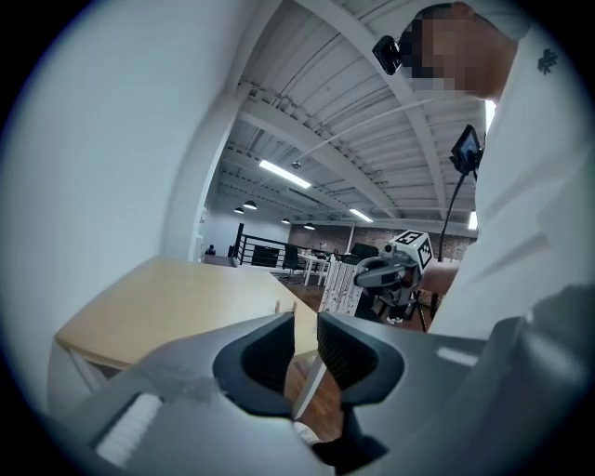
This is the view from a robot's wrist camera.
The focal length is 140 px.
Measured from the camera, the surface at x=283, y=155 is 300 cm away.
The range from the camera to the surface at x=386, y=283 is 26 cm.
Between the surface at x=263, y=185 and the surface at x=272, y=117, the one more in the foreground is the surface at x=272, y=117.
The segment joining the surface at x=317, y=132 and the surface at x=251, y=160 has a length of 213 cm.
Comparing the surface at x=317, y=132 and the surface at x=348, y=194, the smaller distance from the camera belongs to the surface at x=317, y=132.
